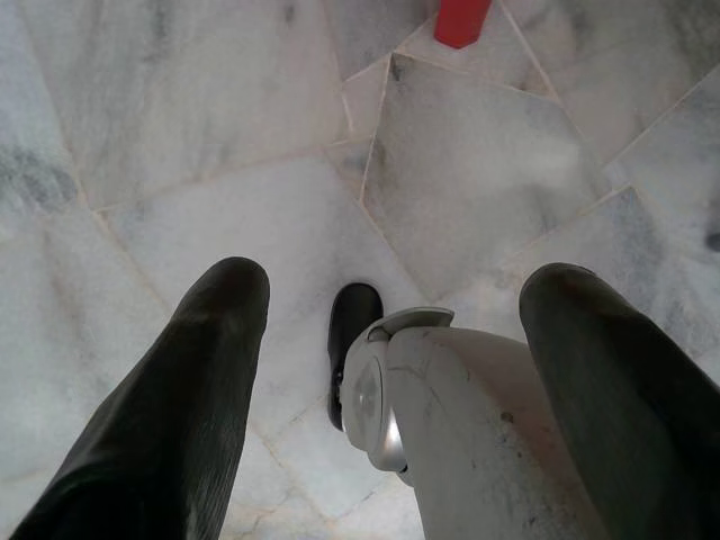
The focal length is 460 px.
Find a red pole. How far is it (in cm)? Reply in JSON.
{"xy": [461, 17], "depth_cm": 55.9}
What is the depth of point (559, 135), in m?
0.641
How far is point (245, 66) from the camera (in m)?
0.608
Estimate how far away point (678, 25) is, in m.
0.653
